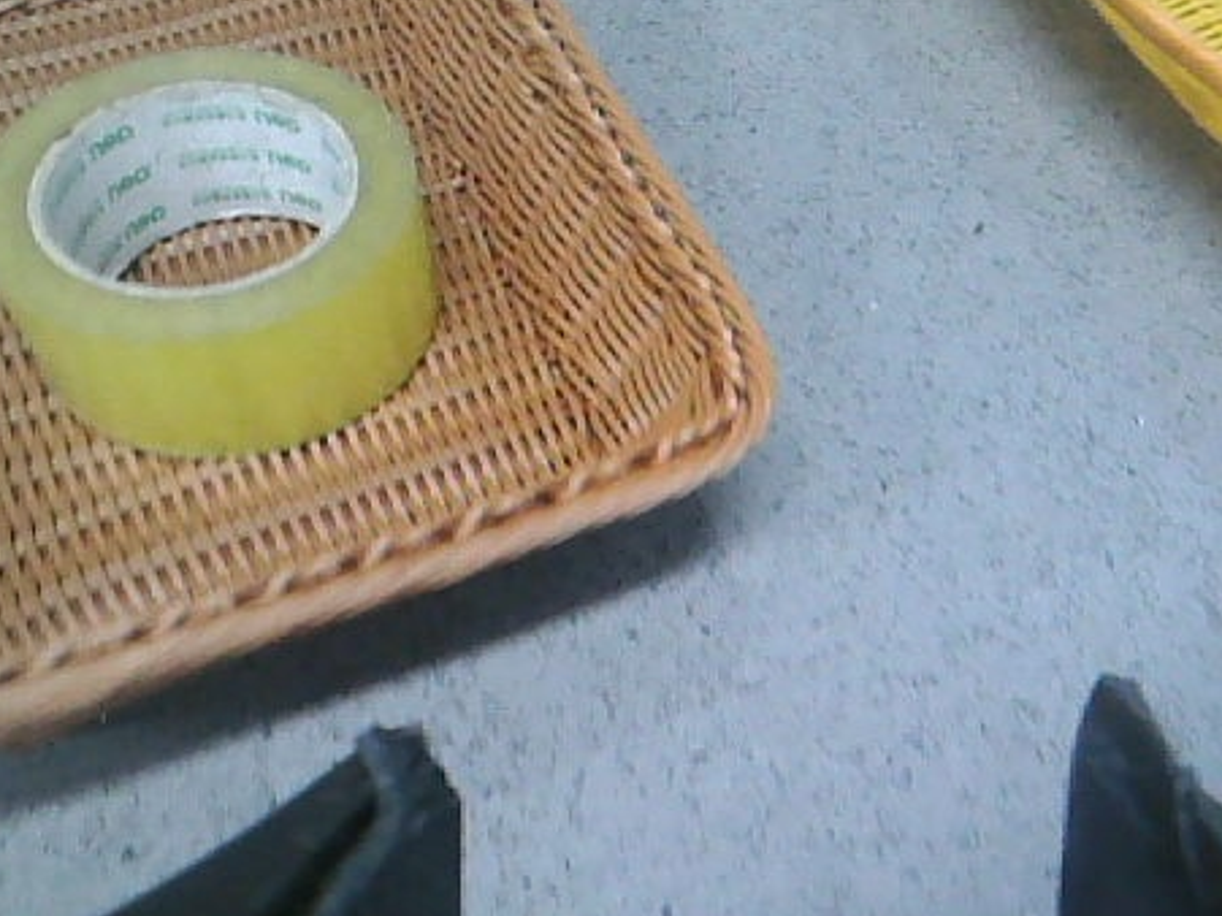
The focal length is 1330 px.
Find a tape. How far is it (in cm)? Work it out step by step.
Pixel: (150, 147)
Opposite edges: (168, 54), (234, 449)
Size in pixels = sqrt((234 - 168)^2 + (449 - 54)^2) = 400 px
True size ≈ 11.4 cm
Distance from the camera = focal length * true size / size in pixels = 1330 * 11.4 / 400 = 37.9 cm
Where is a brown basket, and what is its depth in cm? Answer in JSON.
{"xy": [594, 378], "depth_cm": 38.0}
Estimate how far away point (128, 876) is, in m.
0.313
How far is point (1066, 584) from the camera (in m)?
0.377
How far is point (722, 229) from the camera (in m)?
0.445
